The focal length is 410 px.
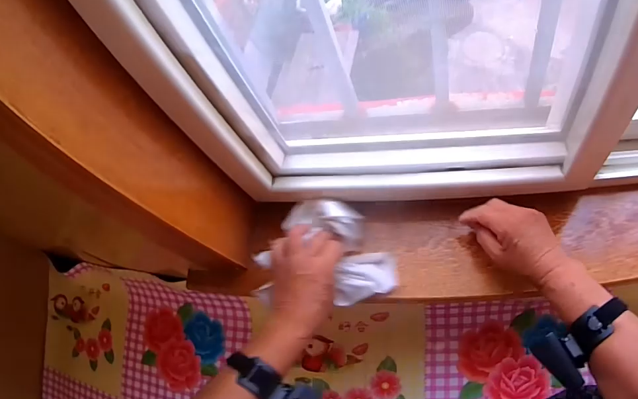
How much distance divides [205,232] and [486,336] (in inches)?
17.98

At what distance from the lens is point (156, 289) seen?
775mm

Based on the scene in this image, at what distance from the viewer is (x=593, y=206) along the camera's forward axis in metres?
0.453

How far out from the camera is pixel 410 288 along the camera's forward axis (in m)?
0.487

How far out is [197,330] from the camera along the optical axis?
2.451ft

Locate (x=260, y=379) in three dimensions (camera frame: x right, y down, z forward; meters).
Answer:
(-0.064, 0.182, 0.381)

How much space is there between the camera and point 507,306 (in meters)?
0.590

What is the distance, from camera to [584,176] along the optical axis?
40.8 centimetres

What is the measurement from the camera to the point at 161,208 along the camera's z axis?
39.6 centimetres

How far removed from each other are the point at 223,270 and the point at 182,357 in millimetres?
289

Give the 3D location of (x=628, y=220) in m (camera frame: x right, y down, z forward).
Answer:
(0.403, 0.044, 0.425)

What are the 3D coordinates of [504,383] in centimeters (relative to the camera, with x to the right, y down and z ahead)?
(28.0, 30.9, 56.0)

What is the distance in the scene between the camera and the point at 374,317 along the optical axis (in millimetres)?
655

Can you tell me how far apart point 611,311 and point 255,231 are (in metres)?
0.470

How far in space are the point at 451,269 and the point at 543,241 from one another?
0.437ft

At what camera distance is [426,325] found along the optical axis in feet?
2.056
